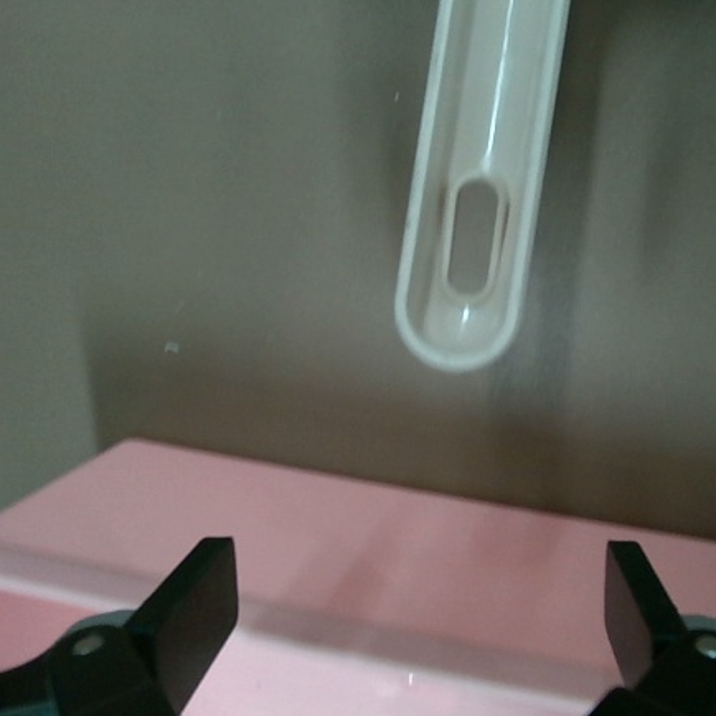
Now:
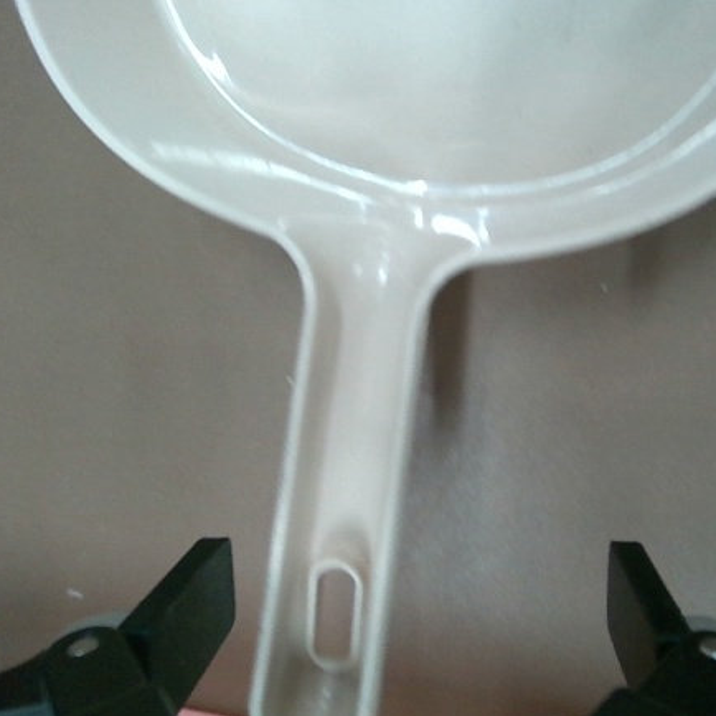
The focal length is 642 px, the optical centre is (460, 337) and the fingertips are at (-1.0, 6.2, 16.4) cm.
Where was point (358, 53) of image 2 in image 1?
out of view
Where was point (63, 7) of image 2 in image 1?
out of view
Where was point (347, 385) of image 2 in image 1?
out of view
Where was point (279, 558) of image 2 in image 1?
[422, 173]
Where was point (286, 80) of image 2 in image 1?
out of view
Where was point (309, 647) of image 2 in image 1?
[444, 277]
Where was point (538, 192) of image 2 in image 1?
out of view
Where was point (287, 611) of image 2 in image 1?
[428, 230]
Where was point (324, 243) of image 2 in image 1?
out of view
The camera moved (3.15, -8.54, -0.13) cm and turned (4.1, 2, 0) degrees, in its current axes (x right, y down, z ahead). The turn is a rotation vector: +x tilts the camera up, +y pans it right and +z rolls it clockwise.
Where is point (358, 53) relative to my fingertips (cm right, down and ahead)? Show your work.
In image 1: out of view, so can't triangulate
Depth by eye: about 19.4 cm
Right of the camera = (x - centre x) * depth / focal length = (358 - 460) * 19.4 / 642 = -3.1 cm
Down from the camera = (y - centre y) * depth / focal length = (53 - 337) * 19.4 / 642 = -8.6 cm
Offset = (right, down, depth) - fingertips = (-3.1, -8.6, 19.4) - (-1.0, 6.2, 16.4) = (-2.1, -14.8, 3.0) cm
Between the fingers? no
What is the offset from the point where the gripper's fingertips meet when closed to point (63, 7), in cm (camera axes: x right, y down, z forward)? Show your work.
In image 1: out of view, so can't triangulate
Depth by eye: about 16.4 cm
Right of the camera: about -10.3 cm
Down from the camera: about -8.5 cm
Offset = (right, down, depth) - fingertips = (-10.3, -8.5, 16.4) - (-1.0, 6.2, 16.4) = (-9.3, -14.7, 0.0) cm
Between the fingers? no
